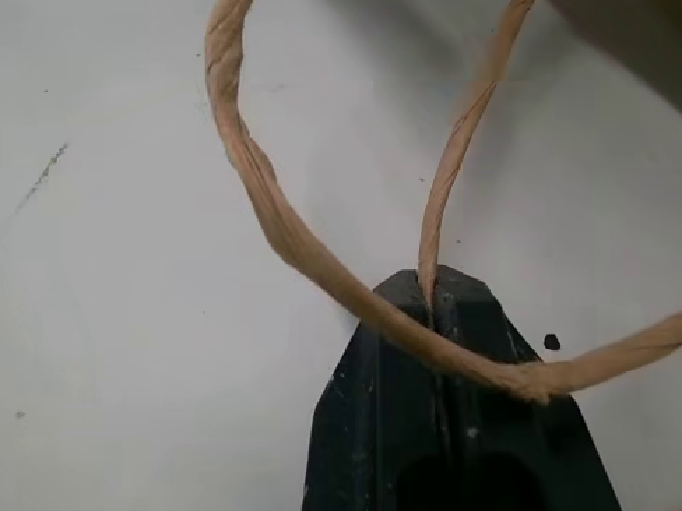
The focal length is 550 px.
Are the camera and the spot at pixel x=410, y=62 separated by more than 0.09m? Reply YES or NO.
YES

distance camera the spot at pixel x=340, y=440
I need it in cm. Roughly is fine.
approx. 7cm

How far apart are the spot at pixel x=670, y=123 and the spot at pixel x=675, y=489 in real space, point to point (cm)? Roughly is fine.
approx. 7cm

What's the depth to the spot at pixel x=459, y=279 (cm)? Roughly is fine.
approx. 9cm

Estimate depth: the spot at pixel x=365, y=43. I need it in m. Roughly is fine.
approx. 0.13m

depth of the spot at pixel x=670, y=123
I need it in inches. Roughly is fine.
approx. 5in

